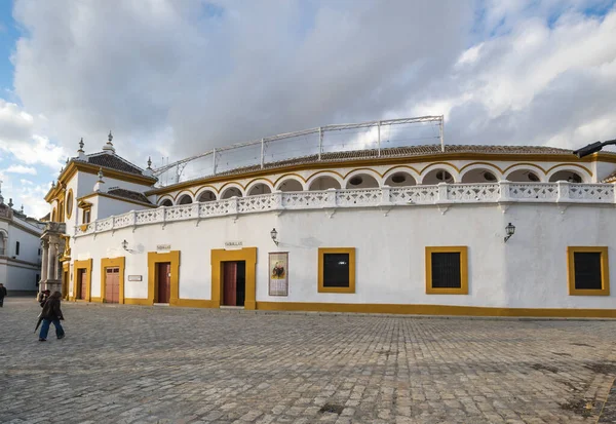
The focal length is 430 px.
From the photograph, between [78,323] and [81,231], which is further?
[81,231]

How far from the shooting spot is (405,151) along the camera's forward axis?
989 inches

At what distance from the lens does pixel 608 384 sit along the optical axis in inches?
227

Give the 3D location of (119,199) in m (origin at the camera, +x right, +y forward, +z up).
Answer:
(-12.59, 28.59, 0.82)

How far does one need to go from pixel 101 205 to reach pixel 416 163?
64.7 feet

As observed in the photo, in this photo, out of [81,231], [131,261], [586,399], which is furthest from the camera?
[81,231]

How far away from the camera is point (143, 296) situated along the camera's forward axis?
22484mm

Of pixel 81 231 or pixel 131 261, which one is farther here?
pixel 81 231

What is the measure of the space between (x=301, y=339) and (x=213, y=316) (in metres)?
6.71

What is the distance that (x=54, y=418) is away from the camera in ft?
14.6

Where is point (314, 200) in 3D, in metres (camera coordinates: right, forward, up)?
(0.29, 18.48, 0.49)

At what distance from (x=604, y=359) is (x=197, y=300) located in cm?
1659

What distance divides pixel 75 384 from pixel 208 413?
243 cm

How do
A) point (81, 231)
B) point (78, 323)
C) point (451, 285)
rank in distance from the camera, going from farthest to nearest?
point (81, 231), point (451, 285), point (78, 323)

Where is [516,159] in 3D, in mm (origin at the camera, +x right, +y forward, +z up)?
(10872, 22266, 2725)

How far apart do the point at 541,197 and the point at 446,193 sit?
11.7 feet

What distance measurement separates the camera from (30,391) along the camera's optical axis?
5.45m

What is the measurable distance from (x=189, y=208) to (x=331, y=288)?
8.38 metres

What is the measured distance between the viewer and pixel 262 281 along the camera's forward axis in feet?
62.1

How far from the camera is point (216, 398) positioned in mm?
5055

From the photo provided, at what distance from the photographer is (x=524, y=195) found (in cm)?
1661

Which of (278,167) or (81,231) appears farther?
(81,231)

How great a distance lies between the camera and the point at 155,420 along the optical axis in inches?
171
